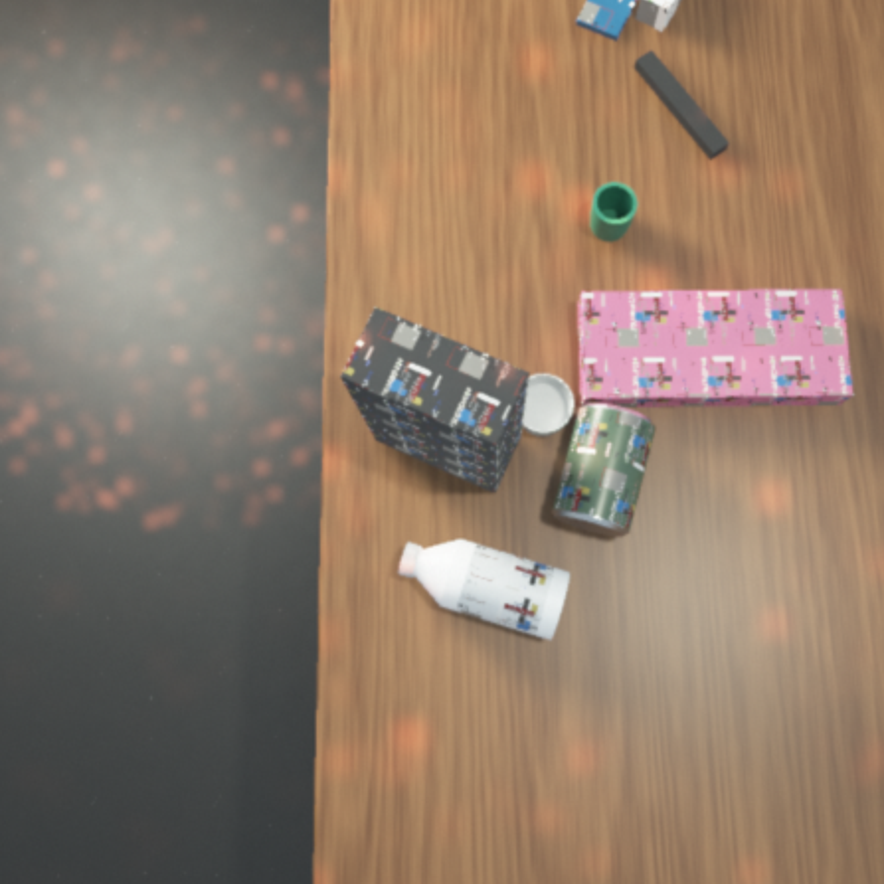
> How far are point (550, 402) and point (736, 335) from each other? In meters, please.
0.19
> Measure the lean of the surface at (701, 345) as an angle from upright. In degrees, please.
90
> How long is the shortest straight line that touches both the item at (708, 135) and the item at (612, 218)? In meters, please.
0.11
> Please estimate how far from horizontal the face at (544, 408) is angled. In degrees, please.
0
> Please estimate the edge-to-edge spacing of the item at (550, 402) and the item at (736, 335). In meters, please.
0.01
